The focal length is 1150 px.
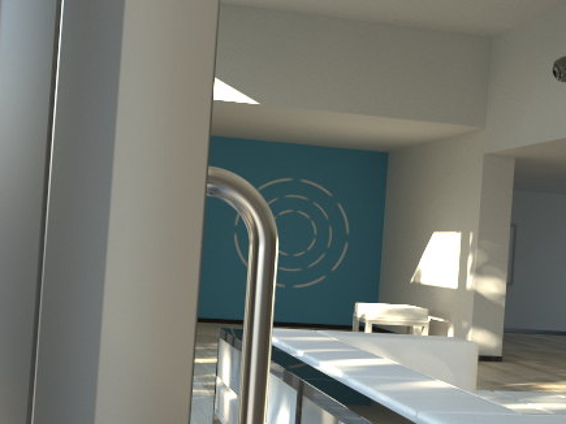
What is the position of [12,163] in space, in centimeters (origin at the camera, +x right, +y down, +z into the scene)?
(-15, -3, 67)

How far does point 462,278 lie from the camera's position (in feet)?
36.3

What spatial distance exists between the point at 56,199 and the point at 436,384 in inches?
76.2

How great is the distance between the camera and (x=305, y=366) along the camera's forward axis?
9.36 ft

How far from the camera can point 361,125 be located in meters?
11.4

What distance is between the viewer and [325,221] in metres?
14.0

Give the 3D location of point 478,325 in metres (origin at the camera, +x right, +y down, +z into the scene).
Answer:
(1.83, 1.07, 10.71)

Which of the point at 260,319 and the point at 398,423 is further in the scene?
the point at 398,423

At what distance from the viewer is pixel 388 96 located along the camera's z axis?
10.6 metres

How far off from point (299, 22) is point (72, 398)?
995cm

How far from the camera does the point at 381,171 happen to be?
46.3 feet

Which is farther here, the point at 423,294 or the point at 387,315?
the point at 423,294

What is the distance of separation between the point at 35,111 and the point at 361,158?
13461 millimetres

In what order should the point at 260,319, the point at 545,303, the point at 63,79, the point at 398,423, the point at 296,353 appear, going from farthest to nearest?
1. the point at 545,303
2. the point at 296,353
3. the point at 398,423
4. the point at 260,319
5. the point at 63,79

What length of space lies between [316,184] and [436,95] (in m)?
3.53

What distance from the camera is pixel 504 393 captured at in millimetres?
5454

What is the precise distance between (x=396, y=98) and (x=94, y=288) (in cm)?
1005

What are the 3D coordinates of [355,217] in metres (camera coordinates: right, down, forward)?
(0.89, 0.07, 14.05)

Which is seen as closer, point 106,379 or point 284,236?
point 106,379

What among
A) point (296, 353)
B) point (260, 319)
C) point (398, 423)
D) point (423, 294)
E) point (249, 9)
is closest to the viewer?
point (260, 319)

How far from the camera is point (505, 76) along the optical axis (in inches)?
407

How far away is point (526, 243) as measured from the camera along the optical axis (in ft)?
51.1

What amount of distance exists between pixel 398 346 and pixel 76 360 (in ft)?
10.7
